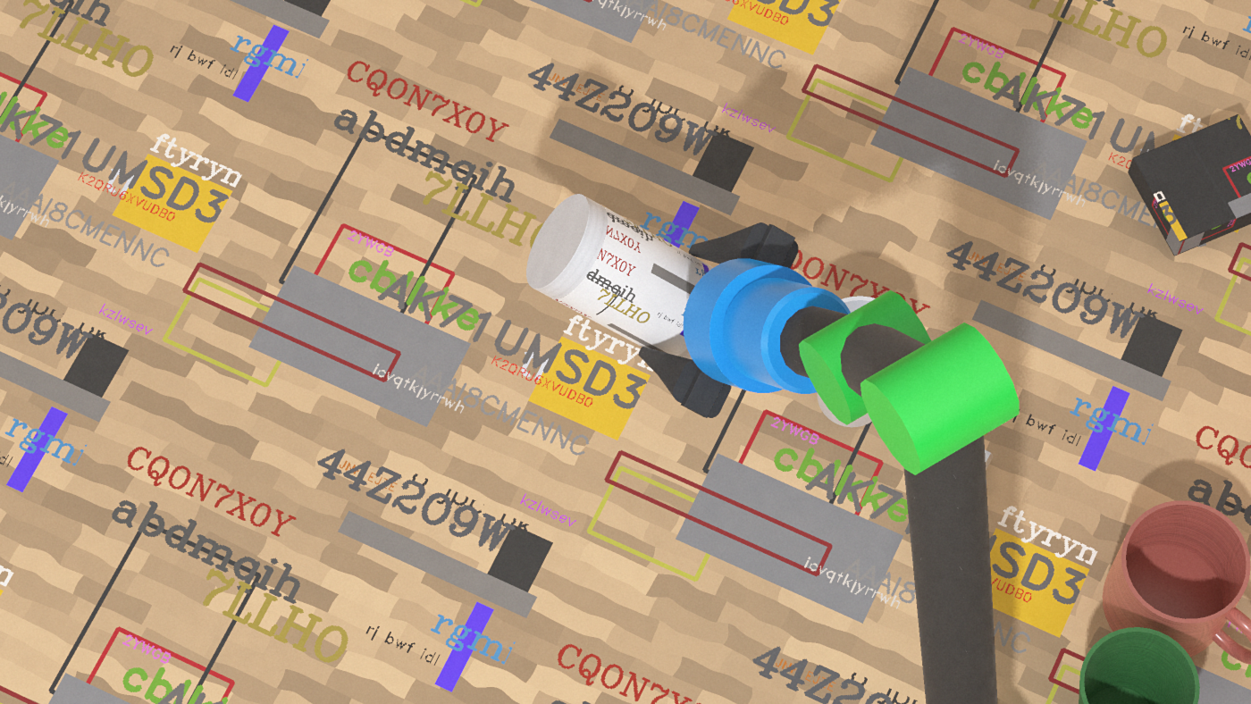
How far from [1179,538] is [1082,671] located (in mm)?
161

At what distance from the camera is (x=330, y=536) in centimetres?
215.3

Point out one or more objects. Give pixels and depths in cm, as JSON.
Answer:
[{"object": "box", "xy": [1197, 184], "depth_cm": 222.1}]

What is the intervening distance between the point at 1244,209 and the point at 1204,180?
3.6 cm

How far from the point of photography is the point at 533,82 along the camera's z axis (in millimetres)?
2283

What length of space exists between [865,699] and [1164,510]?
24.0 centimetres

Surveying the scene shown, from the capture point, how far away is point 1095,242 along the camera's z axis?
7.329ft

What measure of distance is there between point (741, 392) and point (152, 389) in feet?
1.375

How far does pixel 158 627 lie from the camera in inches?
83.81

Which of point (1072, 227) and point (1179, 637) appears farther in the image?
point (1072, 227)

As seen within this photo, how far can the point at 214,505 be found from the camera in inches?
85.11

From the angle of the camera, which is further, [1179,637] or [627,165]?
[627,165]

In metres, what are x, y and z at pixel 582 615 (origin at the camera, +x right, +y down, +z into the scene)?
(-0.030, 0.182, 2.131)

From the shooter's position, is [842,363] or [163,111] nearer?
[842,363]

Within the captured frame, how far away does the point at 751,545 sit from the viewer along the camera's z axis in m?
2.150

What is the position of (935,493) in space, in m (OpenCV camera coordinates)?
(0.160, 0.073, 1.592)

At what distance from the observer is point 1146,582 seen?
213.5 centimetres

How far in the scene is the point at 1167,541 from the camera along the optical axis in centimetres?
213.8
